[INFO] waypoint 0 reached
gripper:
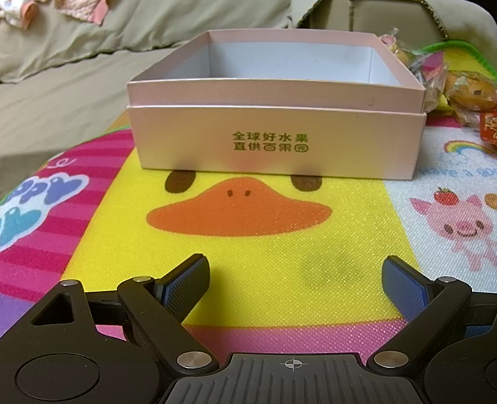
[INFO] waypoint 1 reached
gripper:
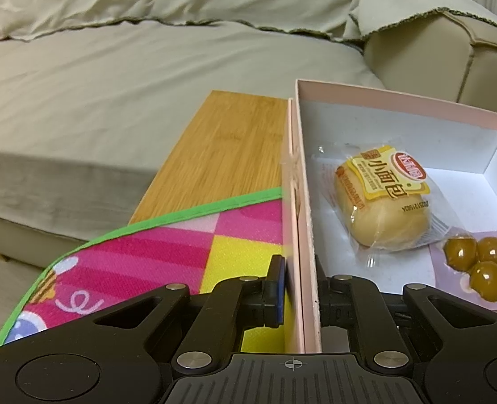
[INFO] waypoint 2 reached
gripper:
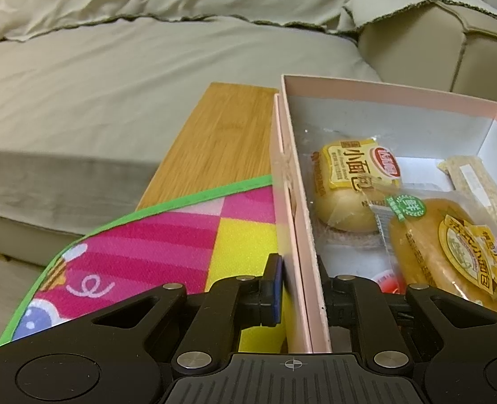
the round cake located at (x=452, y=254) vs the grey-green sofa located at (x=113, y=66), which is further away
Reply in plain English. The farther one is the grey-green sofa.
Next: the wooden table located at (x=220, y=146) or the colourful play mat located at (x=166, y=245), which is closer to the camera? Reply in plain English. The colourful play mat, I think.
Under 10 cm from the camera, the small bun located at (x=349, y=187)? no
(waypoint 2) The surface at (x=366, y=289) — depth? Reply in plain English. The camera is 8.9 cm from the surface at (x=366, y=289).
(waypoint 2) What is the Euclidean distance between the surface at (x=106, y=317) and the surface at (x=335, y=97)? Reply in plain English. Somewhere around 19.8 cm.
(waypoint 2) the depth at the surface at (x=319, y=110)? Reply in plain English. Approximately 22.5 cm.
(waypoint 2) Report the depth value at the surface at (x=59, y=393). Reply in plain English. It's 4.9 cm away.
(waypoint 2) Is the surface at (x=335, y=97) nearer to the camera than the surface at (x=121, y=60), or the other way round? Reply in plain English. The surface at (x=335, y=97), by the look of it.
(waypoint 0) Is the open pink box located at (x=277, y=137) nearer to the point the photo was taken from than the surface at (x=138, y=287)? no
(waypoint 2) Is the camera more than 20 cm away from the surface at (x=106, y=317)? no
